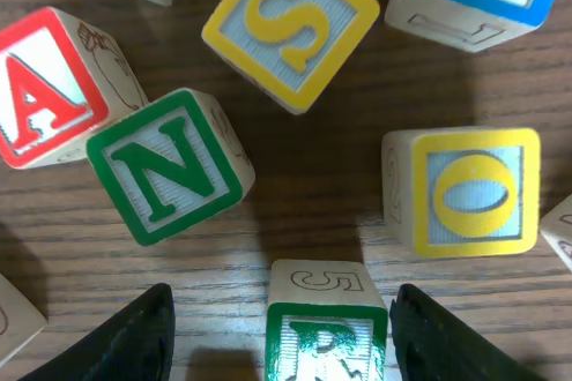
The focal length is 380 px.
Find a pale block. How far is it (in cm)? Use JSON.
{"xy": [50, 87], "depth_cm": 8.6}
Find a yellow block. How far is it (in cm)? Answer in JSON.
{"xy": [474, 156], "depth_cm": 8.5}
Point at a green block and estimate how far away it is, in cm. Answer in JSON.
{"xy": [165, 172], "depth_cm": 8.7}
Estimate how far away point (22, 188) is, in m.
0.121
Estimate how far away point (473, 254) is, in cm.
8.9
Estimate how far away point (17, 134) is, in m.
0.088
